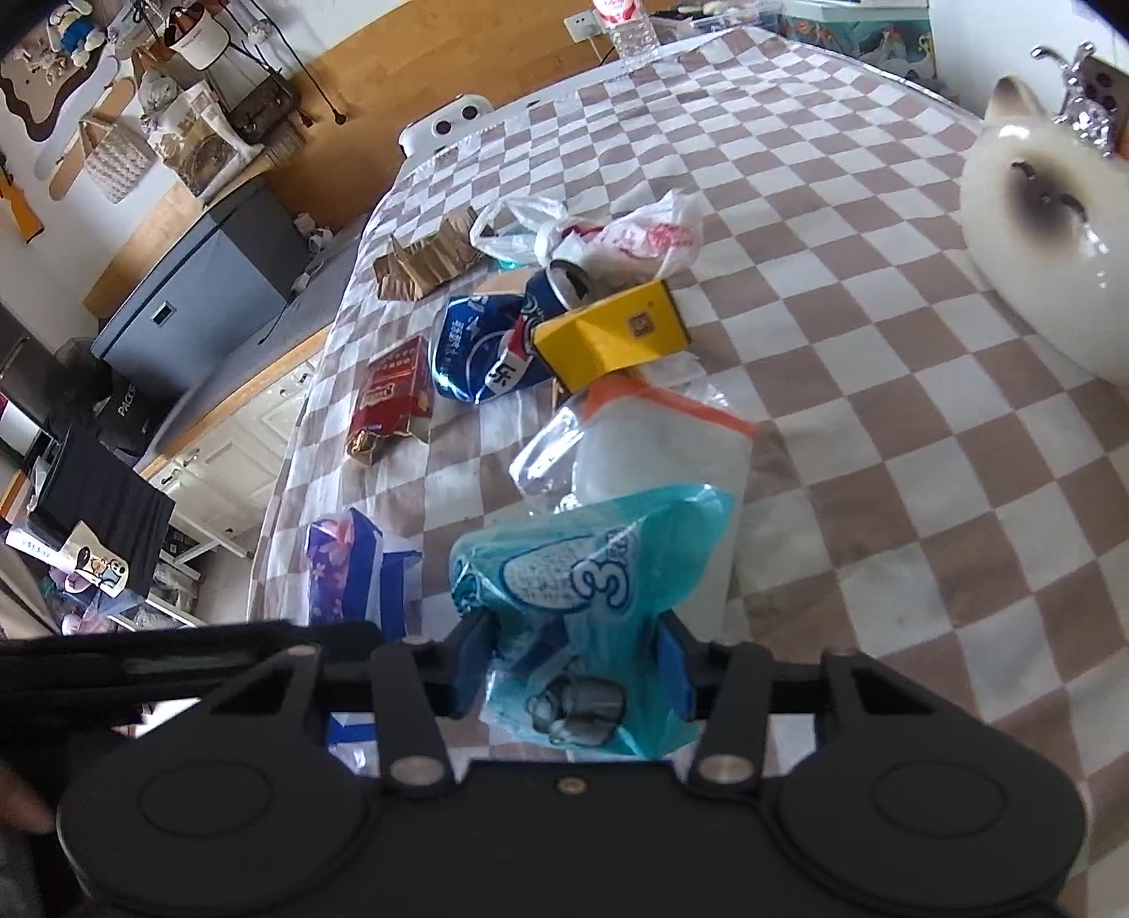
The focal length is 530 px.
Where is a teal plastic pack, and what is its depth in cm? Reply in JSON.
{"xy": [578, 587], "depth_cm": 12.7}
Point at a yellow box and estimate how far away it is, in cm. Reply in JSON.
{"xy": [636, 326], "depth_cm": 17.7}
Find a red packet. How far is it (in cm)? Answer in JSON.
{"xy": [394, 400], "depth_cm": 31.5}
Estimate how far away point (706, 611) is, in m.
0.157
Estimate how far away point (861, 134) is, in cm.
32.6
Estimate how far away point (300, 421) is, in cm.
41.1
